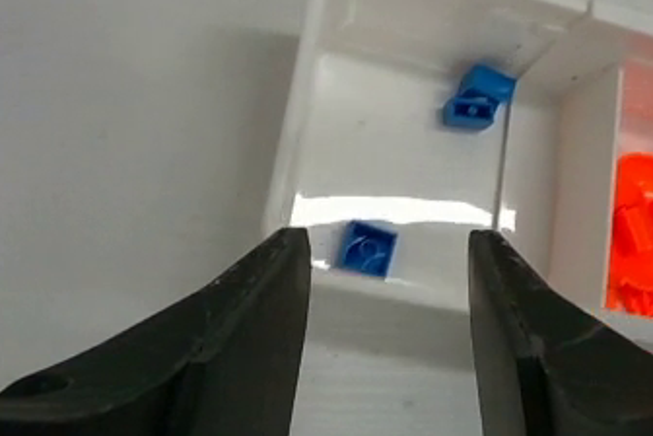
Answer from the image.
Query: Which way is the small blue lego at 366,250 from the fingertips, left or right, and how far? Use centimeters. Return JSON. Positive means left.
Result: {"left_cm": 1.4}
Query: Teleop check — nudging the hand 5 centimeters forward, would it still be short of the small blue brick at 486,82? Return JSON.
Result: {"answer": true}
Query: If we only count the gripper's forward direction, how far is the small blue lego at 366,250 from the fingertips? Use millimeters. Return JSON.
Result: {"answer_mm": 54}
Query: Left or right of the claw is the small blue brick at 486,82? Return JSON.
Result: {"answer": "right"}
